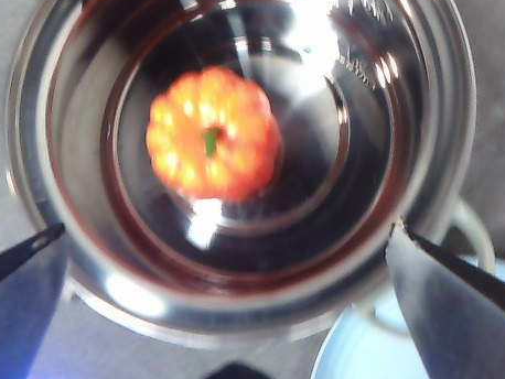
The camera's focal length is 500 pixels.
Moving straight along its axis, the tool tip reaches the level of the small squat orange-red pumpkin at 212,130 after 141 mm.
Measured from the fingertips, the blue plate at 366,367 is 247 mm away.
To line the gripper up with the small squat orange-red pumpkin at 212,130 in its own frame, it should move 9 mm left and 21 mm down.
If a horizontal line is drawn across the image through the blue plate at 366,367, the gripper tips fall above it.
